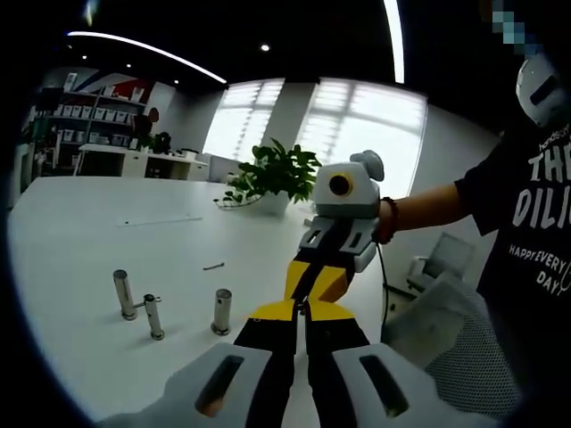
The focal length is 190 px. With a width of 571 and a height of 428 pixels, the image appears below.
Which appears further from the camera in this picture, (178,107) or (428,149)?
(178,107)

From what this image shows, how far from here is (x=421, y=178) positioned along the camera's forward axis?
209.1 cm

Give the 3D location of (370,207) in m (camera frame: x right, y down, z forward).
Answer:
(0.080, -0.011, 0.196)

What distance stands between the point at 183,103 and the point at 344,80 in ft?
15.40

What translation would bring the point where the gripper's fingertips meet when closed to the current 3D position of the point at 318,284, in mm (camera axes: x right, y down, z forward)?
(14, -3, 31)

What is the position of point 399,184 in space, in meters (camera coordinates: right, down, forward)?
(1.360, -0.439, 2.234)

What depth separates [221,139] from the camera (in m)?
3.75

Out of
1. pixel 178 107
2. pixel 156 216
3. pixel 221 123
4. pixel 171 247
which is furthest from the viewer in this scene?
pixel 178 107

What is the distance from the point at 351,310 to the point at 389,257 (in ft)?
7.47

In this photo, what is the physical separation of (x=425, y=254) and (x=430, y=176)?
104.8 cm

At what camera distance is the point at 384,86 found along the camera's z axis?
7.204 ft

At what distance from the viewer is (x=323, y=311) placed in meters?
0.09

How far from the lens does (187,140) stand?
435.3 cm

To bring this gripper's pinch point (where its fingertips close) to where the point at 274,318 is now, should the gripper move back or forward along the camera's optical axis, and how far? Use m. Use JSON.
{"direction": "back", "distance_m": 0.031}

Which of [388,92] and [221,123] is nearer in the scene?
[388,92]

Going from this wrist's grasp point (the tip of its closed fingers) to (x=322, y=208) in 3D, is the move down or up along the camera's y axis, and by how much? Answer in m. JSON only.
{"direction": "up", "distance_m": 0.069}

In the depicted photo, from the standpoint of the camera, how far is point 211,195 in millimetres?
879

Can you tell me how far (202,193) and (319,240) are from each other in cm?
84.0

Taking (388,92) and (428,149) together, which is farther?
(388,92)

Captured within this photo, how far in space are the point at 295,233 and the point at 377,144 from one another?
7.314ft

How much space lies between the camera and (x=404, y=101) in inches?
82.13

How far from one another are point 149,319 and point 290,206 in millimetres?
1194

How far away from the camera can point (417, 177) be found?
6.933 feet

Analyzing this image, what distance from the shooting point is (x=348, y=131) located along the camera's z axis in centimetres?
250.2

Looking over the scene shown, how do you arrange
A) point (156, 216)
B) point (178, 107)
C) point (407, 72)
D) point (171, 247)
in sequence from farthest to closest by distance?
point (178, 107) > point (407, 72) > point (156, 216) > point (171, 247)

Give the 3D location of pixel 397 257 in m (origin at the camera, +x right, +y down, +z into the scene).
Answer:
(1.339, 0.535, 2.233)

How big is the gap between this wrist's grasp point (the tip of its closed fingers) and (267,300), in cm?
20.9
